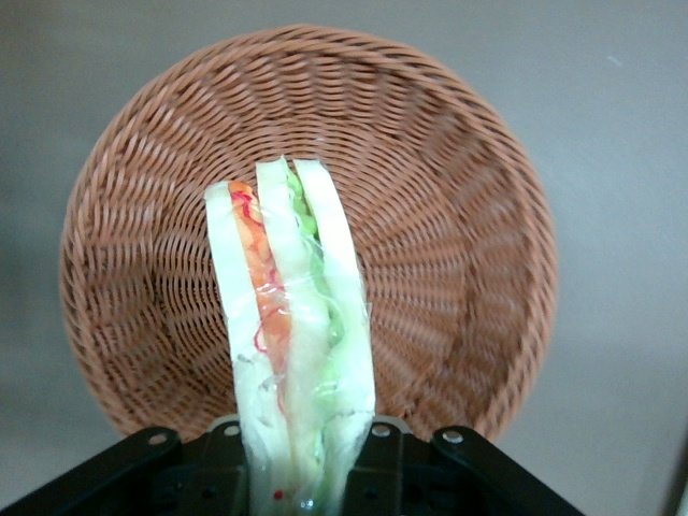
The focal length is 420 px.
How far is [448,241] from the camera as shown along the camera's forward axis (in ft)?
0.923

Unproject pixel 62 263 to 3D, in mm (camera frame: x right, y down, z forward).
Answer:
(-167, 0, 244)

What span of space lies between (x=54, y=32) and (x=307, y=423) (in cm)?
32.6

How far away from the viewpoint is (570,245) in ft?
0.973

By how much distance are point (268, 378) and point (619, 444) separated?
12.42 inches

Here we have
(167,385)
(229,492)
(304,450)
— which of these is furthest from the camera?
(167,385)

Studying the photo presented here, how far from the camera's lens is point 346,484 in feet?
0.292

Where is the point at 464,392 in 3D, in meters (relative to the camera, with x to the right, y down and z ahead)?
(0.076, 0.083, 0.268)

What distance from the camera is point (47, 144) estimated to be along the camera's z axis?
0.291 m

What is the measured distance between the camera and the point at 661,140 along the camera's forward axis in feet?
0.950

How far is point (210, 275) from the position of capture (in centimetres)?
28.5

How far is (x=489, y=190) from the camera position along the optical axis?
252 millimetres

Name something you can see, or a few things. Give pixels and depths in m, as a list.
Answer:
- sandwich [288, 324]: 0.120 m
- empty basket [452, 194]: 0.276 m

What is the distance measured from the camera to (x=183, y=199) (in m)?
0.280

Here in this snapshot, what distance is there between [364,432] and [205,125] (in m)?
0.222

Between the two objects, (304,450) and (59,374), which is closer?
(304,450)

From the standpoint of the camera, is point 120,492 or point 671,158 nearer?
point 120,492

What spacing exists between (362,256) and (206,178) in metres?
0.116
